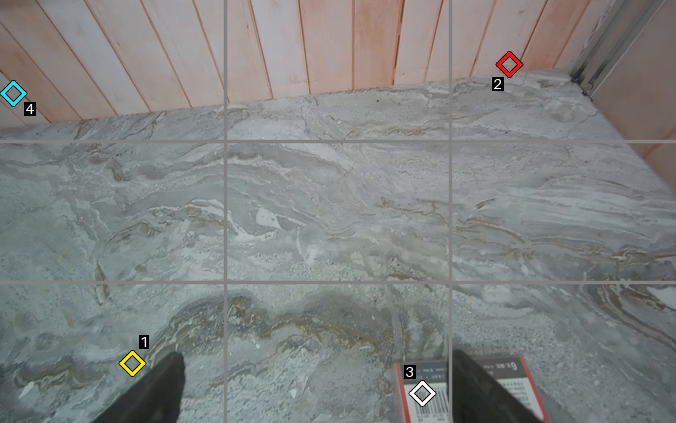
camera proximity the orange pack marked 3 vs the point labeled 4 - the orange pack marked 3
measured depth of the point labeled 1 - 22.3 centimetres
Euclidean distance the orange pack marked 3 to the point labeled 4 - 71.8 centimetres
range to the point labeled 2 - 43.8 centimetres
